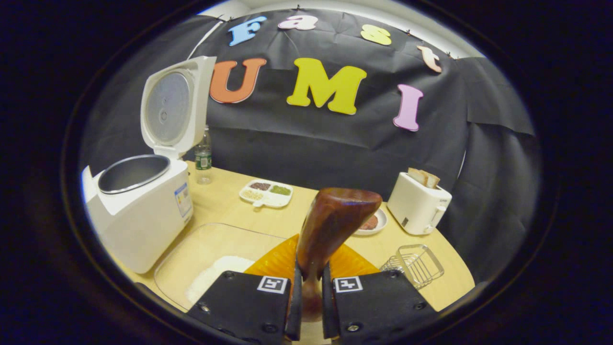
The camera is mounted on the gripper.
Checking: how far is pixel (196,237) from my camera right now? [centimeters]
24.2 cm.
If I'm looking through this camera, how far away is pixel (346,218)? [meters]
0.062 m.
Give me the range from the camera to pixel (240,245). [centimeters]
26.6 cm.
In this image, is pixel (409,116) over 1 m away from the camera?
No.
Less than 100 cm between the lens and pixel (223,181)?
Yes.
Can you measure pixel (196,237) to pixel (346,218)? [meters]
0.341 m.
